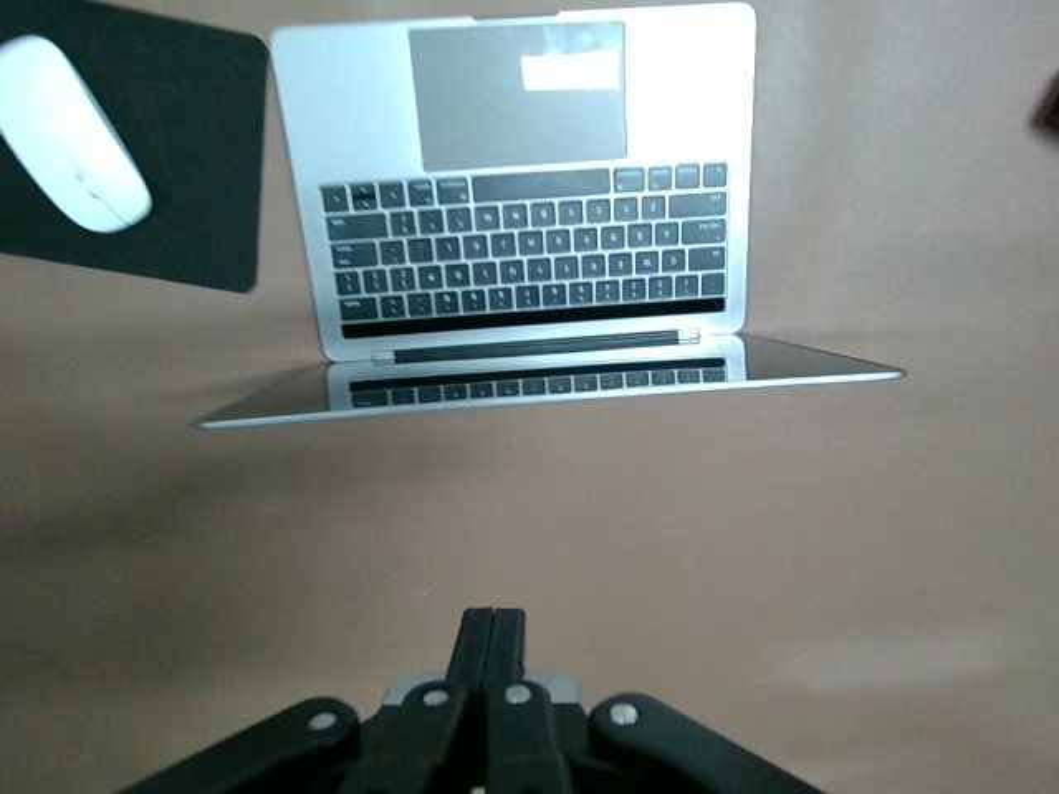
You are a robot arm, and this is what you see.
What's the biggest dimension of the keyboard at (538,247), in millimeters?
272

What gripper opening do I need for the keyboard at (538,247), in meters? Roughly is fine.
0.10

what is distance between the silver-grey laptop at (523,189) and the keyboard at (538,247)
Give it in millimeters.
39

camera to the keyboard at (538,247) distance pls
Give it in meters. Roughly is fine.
0.44

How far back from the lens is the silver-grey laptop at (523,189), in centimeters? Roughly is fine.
43

